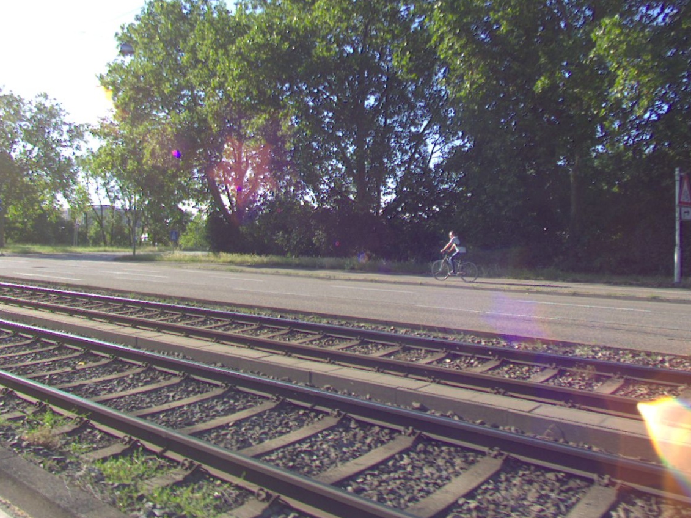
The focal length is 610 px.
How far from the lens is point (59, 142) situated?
5405cm

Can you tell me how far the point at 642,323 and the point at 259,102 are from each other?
2374 centimetres

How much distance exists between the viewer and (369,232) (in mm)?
32152

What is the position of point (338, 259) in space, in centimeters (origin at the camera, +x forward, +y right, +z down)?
(3365, -40, -2)

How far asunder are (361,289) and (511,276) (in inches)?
255

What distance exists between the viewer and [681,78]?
18.8m

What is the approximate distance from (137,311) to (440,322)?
19.1 feet

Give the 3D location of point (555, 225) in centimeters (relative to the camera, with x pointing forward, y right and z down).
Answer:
(2896, 964, -157)

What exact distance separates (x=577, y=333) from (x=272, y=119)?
21.8 meters

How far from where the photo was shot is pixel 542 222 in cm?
2726

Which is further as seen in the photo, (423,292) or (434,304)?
(423,292)

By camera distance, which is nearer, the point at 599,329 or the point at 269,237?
the point at 599,329

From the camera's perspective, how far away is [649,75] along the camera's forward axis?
17.7m

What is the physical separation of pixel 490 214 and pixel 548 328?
1490 cm

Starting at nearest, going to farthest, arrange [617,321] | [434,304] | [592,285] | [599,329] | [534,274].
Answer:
1. [599,329]
2. [617,321]
3. [434,304]
4. [592,285]
5. [534,274]

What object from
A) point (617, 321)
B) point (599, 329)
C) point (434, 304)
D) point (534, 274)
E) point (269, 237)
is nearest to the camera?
point (599, 329)

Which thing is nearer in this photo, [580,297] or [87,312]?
[87,312]

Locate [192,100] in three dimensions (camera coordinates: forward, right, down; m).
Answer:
(38.44, -9.93, -10.00)

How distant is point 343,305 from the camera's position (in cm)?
1370

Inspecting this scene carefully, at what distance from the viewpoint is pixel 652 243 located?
22.6 meters

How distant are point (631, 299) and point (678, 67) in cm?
684

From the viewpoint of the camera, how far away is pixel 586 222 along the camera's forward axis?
2431 centimetres

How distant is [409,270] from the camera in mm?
25190
